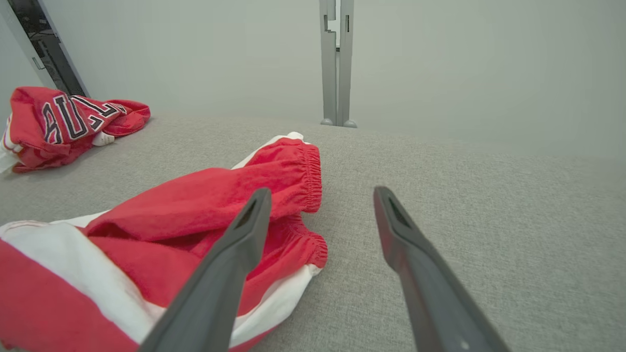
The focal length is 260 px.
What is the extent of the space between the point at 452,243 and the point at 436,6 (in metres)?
0.53

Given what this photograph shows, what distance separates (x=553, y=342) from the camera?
0.15 m

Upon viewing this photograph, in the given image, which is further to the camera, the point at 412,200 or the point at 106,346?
the point at 412,200

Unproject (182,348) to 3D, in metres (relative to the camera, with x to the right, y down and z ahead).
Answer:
(-0.027, 0.036, 0.052)

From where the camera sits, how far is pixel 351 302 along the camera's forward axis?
0.18m

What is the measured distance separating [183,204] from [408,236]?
15.3cm

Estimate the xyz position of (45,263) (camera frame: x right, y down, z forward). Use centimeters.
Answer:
(-17.5, 5.7, 15.9)

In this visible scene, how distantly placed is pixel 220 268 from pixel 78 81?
1.33m

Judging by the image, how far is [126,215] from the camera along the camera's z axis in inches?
7.08

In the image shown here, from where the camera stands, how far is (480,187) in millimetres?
269

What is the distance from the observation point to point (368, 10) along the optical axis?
0.56m

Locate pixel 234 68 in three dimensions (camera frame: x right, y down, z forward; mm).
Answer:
(-227, -313, 742)

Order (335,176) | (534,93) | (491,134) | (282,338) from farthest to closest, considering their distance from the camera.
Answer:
(491,134), (534,93), (335,176), (282,338)

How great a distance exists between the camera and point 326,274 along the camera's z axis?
0.20m

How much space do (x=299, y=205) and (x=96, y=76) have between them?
1157 millimetres

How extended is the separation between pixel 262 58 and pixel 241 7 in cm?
12.8

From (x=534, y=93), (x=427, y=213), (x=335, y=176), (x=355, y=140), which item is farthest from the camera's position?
(x=534, y=93)

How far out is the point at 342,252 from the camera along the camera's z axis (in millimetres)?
211

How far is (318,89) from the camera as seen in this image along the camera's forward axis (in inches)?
27.61

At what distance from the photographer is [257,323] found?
0.14m

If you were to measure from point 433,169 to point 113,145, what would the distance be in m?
0.46

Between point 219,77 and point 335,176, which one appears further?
point 219,77

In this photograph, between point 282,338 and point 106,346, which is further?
point 282,338
